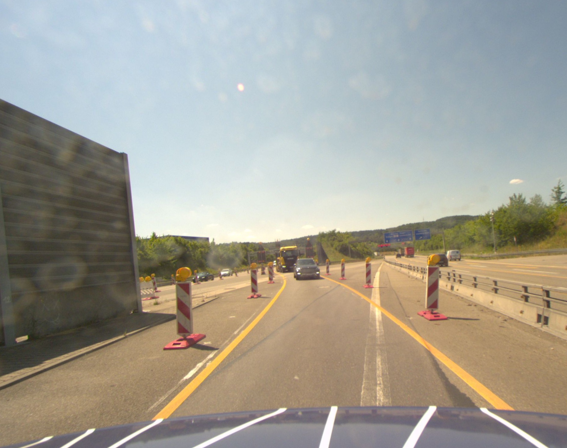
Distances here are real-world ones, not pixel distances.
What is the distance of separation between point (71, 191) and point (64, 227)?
1165 mm

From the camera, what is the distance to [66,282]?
9.18 m

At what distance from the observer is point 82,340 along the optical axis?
312 inches

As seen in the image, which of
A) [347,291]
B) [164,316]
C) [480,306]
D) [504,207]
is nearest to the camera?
[480,306]

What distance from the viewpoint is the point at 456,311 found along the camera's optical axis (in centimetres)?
723

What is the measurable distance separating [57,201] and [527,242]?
57428 mm

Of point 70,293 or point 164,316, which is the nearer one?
point 70,293

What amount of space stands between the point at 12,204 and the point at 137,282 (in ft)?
13.9

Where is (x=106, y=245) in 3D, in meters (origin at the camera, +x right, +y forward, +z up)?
(-5.55, 10.69, -0.82)

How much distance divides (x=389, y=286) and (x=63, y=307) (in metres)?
12.8

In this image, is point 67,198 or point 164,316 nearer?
point 67,198

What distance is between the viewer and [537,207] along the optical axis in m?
44.2

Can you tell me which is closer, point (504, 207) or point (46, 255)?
point (46, 255)

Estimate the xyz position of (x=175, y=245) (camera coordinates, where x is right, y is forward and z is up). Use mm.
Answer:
(-27459, 84816, -6488)

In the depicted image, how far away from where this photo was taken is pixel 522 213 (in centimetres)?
4343

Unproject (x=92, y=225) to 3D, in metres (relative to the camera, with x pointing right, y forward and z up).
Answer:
(-5.71, 10.39, -0.16)

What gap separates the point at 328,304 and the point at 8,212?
8785 mm

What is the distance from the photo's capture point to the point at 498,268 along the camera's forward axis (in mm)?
20018

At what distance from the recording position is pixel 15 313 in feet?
25.5

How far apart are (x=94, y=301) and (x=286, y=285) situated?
37.7 feet

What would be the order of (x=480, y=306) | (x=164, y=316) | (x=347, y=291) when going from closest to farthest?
(x=480, y=306), (x=164, y=316), (x=347, y=291)

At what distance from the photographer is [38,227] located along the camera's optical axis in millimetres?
8813

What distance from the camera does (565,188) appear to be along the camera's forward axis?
50036 mm
